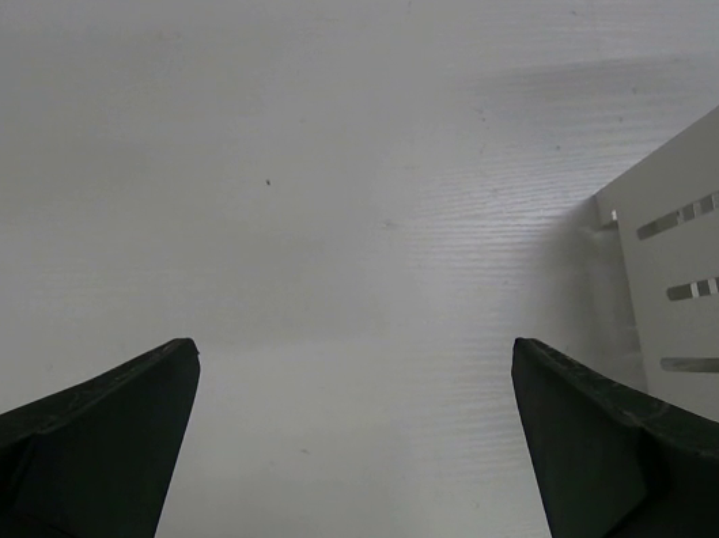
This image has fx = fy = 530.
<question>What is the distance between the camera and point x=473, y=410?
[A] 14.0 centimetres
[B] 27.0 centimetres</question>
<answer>B</answer>
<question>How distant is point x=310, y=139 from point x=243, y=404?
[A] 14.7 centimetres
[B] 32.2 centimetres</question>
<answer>A</answer>
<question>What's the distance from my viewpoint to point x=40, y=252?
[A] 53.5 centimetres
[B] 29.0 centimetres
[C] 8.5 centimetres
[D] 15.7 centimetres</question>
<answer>B</answer>
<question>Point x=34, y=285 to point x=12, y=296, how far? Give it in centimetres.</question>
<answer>1.3 centimetres</answer>
